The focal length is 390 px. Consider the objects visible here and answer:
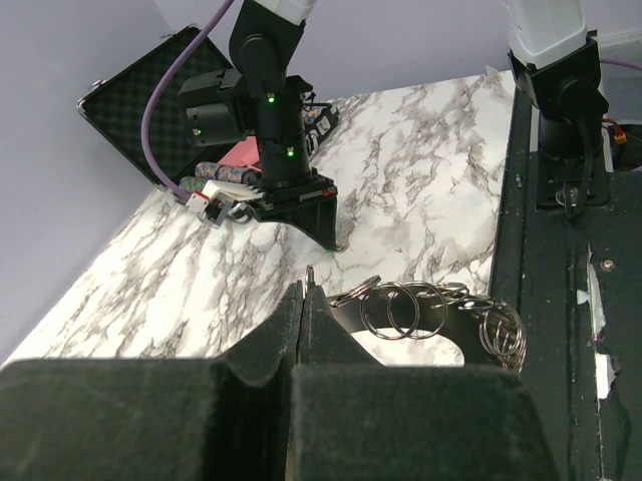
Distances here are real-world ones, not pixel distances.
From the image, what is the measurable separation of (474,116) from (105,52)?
0.71m

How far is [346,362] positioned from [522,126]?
0.59 m

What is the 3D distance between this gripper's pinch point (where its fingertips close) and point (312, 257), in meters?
0.39

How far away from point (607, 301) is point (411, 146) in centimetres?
36.0

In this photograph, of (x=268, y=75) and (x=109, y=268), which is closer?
(x=268, y=75)

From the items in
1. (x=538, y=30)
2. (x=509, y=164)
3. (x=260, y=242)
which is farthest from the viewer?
(x=260, y=242)

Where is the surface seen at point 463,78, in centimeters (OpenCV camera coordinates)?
(25.3, -30.1, 70.4)

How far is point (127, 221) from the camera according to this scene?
0.81 meters

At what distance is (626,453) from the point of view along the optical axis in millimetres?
279

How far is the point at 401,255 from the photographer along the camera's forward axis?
48.0 centimetres

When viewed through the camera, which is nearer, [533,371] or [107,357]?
[533,371]

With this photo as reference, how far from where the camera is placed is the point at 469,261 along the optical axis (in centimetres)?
43.9

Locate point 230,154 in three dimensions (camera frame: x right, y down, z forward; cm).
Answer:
(-18.6, -18.0, 77.9)

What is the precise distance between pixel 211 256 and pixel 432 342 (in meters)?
0.38

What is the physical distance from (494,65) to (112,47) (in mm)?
748

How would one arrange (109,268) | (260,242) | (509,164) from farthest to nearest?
(109,268) > (260,242) > (509,164)

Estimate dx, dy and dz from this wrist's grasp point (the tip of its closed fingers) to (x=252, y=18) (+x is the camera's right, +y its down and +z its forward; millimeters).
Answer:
(-57, -220, 196)

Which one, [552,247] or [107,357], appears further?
[107,357]

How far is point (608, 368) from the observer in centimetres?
31.6

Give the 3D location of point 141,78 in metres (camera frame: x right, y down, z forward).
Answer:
(-0.344, -0.315, 0.736)

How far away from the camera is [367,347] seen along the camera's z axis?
413 mm

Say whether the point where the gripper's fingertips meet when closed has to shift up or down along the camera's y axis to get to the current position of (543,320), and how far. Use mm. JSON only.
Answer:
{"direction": "down", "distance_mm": 52}

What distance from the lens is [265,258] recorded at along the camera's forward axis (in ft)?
1.87

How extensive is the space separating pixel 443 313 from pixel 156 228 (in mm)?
695

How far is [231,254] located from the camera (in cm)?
60.5

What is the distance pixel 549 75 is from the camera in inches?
15.35

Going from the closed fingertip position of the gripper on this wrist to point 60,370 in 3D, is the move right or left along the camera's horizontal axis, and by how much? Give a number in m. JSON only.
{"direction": "left", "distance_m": 0.017}
